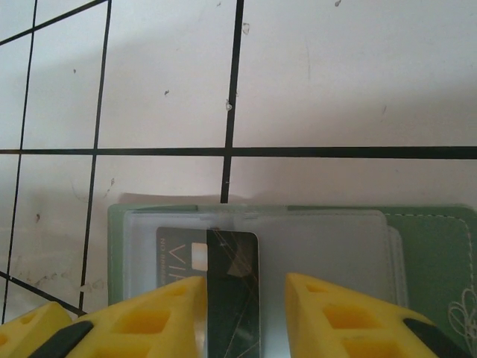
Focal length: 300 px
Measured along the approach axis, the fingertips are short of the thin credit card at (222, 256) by 2.9 cm.
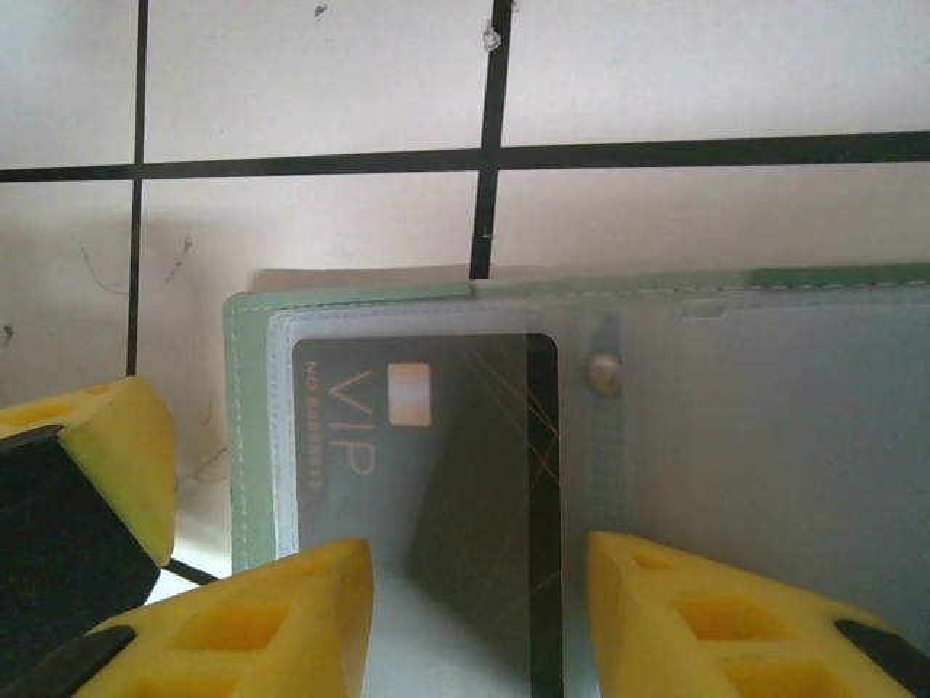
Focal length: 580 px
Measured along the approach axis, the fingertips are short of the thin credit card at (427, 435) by 1.9 cm.
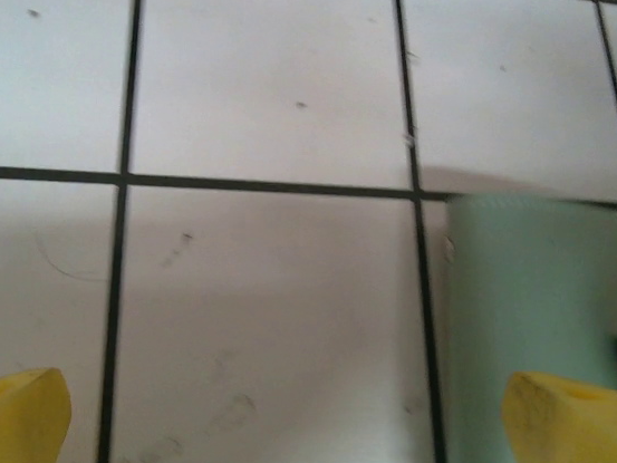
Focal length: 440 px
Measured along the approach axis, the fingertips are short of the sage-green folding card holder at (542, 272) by 3.7 cm.
